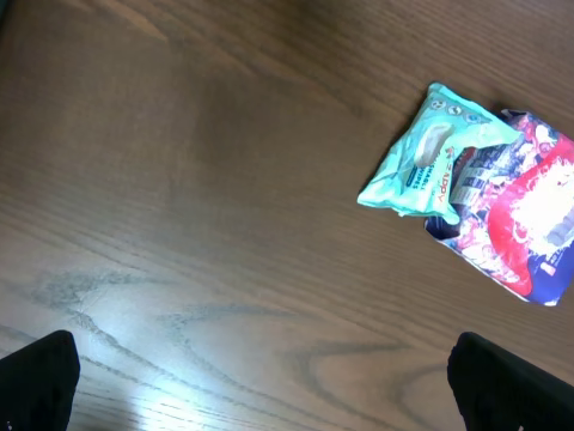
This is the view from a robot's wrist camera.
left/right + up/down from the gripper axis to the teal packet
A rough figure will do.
Right by 6 inches, up by 0 inches.
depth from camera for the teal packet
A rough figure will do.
12 inches.
